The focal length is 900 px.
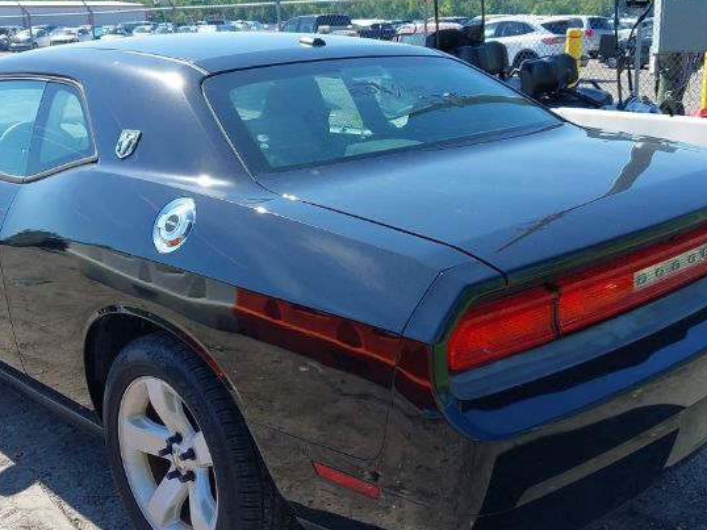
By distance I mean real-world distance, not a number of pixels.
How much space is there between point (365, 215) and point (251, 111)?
76cm

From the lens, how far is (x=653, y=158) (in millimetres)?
2758

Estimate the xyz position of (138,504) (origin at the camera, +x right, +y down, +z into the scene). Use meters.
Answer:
(-0.66, 0.74, 2.75)

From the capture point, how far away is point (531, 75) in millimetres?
6284

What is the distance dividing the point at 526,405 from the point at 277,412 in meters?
0.59

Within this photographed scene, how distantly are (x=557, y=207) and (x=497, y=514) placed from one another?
30.4 inches

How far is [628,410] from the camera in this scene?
2.07 meters

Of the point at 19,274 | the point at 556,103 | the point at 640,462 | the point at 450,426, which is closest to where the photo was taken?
the point at 450,426

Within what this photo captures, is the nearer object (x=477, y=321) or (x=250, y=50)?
(x=477, y=321)

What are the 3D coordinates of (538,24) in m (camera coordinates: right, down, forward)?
(5.19, -6.76, 25.45)

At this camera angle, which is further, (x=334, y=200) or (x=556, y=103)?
(x=556, y=103)

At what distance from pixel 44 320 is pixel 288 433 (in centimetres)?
123

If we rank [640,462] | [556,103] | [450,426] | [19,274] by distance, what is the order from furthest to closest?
[556,103]
[19,274]
[640,462]
[450,426]

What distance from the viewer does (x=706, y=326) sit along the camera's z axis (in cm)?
230

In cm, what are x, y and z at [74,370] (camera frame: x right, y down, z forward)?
(-91, 34, 293)

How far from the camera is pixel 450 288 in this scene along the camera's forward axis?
185 cm

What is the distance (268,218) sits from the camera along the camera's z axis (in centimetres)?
221

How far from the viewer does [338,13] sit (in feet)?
60.3

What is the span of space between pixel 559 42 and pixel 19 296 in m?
21.4

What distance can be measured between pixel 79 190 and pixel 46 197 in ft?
0.62

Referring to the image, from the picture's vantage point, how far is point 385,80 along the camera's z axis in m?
3.24

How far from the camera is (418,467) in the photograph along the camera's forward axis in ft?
6.20

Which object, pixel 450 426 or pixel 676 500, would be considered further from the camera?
pixel 676 500
